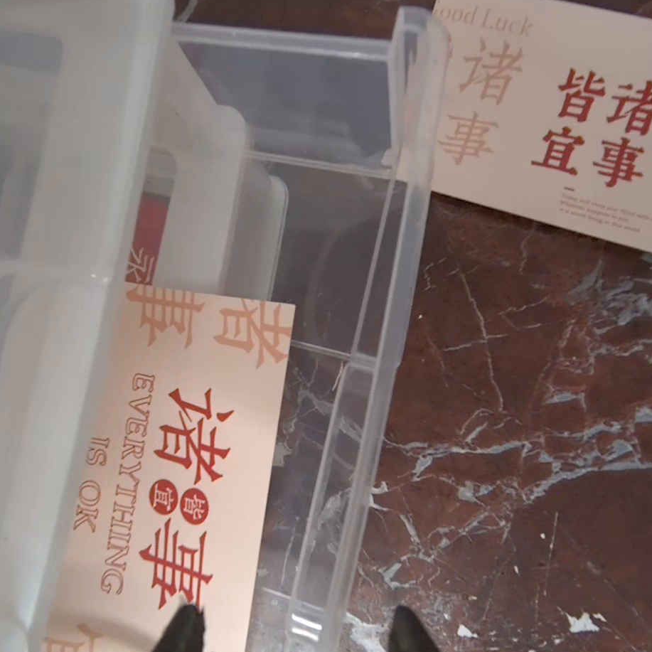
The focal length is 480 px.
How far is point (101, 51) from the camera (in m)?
0.121
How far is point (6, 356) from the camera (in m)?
0.120
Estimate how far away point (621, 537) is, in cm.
21.2
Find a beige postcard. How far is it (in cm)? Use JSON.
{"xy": [598, 105], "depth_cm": 22.2}
